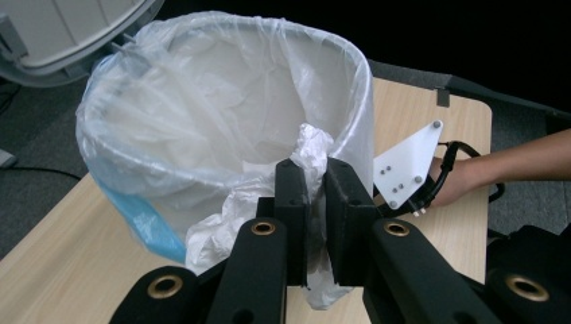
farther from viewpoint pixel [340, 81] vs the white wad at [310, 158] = pixel [340, 81]
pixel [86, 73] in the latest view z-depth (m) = 0.234
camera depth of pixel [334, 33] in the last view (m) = 1.345
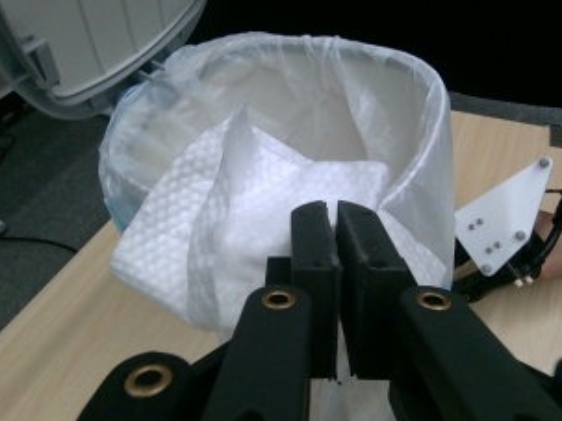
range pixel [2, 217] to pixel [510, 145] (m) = 1.830
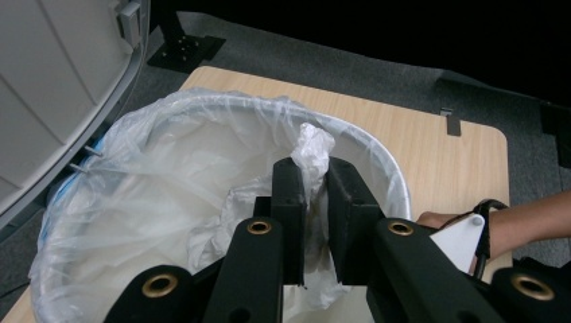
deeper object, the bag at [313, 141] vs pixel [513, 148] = pixel [513, 148]
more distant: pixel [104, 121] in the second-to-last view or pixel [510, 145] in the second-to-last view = pixel [104, 121] in the second-to-last view
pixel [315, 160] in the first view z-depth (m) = 0.115
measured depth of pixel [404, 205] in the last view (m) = 0.175
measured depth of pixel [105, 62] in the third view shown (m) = 0.184
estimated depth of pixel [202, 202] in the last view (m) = 0.295
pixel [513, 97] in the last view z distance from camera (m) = 1.370
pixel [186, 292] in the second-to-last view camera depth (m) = 0.133
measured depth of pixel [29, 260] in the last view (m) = 1.118
